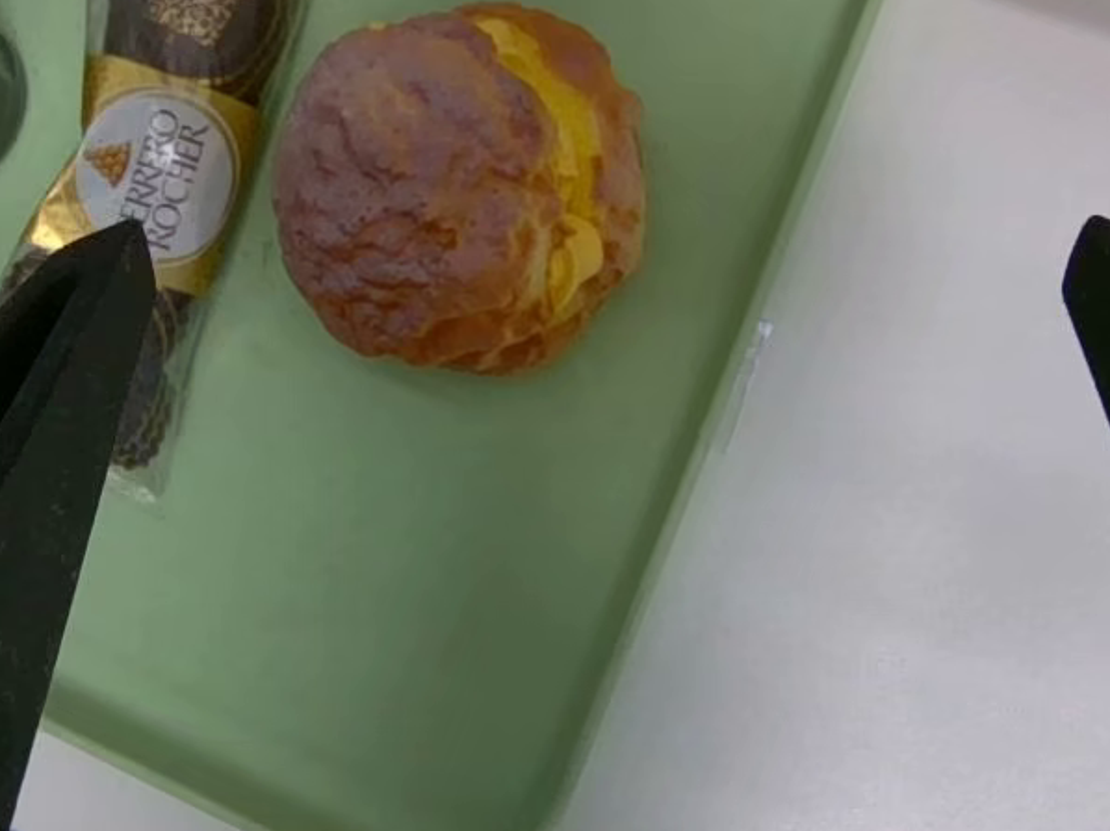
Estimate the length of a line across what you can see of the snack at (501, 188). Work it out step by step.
Physical span ≈ 7.2 cm
Endpoints: (273, 188), (645, 188)
Span in pixels = 645 - 273 = 372 px
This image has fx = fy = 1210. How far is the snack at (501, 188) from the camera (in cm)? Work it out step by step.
Distance from the camera = focal length × physical span / span in pixels = 1210 × 7.2 / 372 = 23.4 cm
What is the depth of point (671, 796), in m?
0.252
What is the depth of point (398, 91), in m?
0.218
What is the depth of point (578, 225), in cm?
22.9
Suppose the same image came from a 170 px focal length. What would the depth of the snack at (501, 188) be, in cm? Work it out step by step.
Distance from the camera = focal length × physical span / span in pixels = 170 × 7.2 / 372 = 3.3 cm
